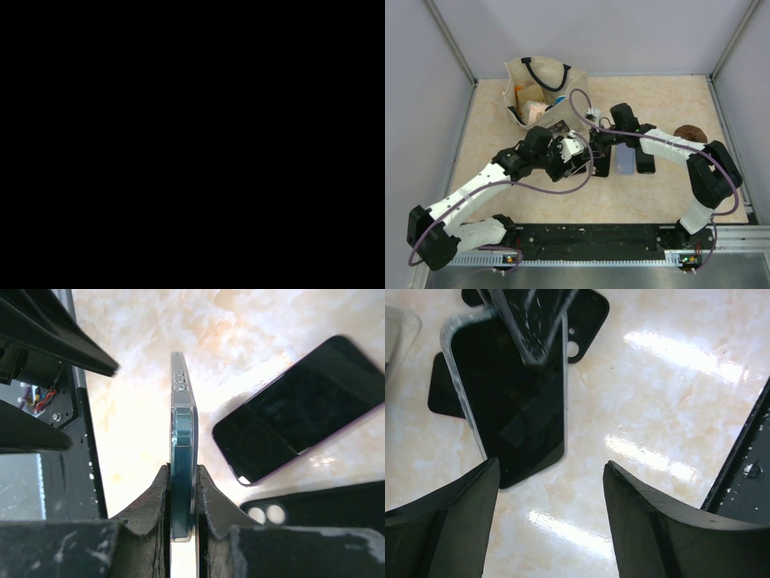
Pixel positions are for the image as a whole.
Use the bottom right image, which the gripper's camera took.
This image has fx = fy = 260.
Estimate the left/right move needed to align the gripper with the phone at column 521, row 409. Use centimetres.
Around 1.9 centimetres to the left.

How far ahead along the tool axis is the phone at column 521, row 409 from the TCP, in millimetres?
That'd be 48 millimetres.

